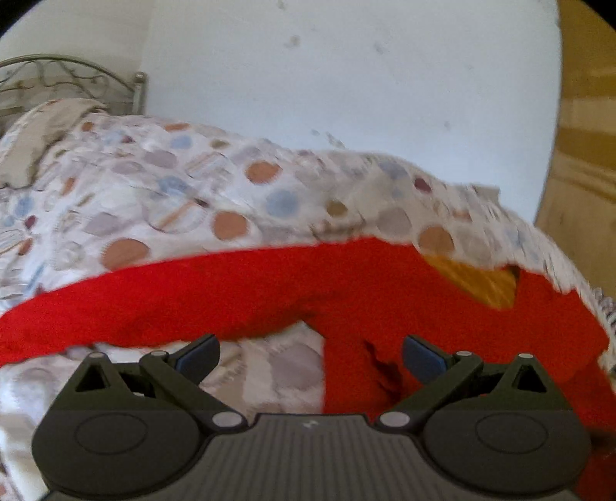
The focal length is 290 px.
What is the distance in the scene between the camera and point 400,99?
1.070m

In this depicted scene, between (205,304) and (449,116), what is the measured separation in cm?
129.8

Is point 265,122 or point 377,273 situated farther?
point 265,122

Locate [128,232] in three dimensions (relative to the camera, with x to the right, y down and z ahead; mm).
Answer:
(-233, -45, 308)

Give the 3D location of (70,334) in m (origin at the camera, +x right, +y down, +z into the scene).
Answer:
(-0.209, 0.058, 0.177)

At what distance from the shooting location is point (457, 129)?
3.505ft

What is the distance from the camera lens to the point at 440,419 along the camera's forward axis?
0.055 metres

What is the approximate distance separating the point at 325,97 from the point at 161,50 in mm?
1031

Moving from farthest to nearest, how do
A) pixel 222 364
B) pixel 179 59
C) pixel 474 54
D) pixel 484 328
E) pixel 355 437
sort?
1. pixel 179 59
2. pixel 474 54
3. pixel 484 328
4. pixel 222 364
5. pixel 355 437

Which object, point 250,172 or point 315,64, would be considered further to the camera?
point 315,64

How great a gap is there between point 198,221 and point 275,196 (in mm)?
122

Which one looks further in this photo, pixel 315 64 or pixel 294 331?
pixel 315 64

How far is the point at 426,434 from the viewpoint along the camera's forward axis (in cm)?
5.1

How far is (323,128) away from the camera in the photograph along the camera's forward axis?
1200mm

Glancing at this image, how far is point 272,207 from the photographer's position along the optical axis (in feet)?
1.354

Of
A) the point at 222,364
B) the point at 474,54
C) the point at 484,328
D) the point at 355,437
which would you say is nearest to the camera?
the point at 355,437

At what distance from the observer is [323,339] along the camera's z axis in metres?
0.241

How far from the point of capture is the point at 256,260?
0.298 meters

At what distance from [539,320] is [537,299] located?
5.2cm

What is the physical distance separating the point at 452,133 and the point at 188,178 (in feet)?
3.797

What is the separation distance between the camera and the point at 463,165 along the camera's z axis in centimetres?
112.8

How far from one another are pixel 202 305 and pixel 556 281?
0.555m

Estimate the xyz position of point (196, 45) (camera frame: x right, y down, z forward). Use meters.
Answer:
(-0.612, -1.179, 1.083)
